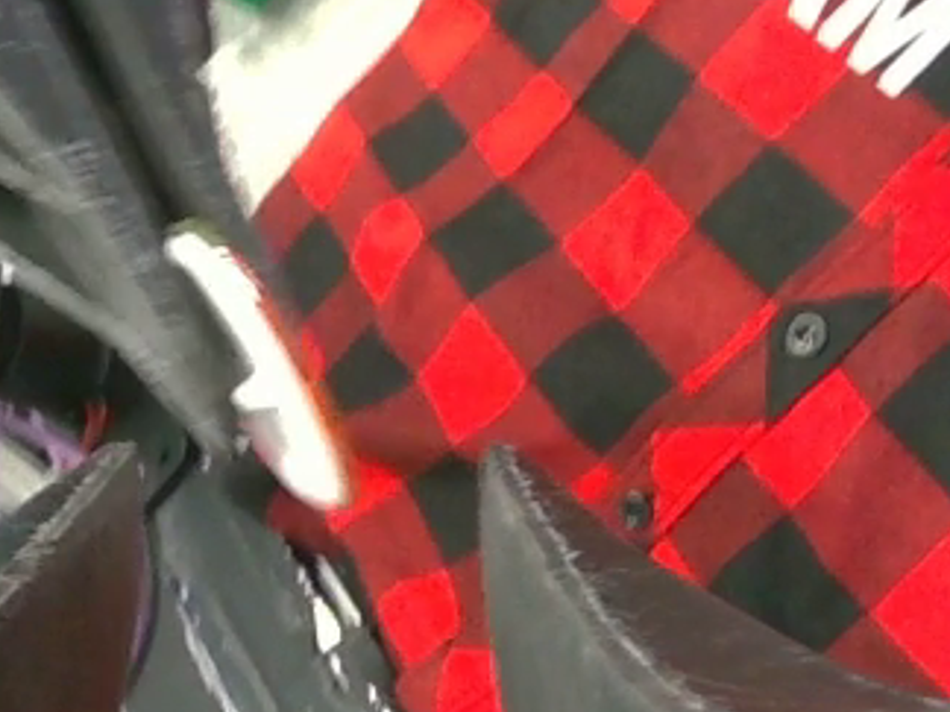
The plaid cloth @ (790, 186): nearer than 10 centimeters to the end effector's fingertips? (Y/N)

N

